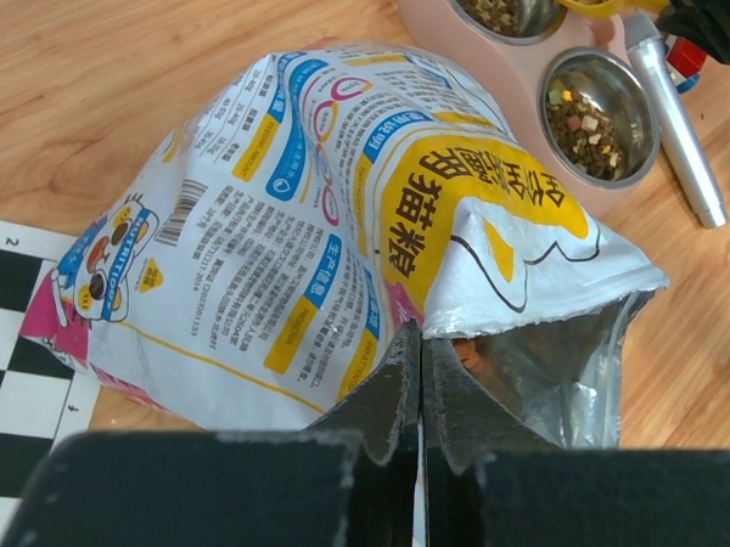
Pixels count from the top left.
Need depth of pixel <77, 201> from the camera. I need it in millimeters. 387 millimeters from the camera.
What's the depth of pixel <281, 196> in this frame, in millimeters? Somewhere near 232 millimeters.
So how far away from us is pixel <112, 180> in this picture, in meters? Looks like 0.395 meters.
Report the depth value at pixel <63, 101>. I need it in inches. Around 15.5 inches.
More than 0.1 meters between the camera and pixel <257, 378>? Yes.
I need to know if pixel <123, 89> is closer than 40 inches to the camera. Yes.
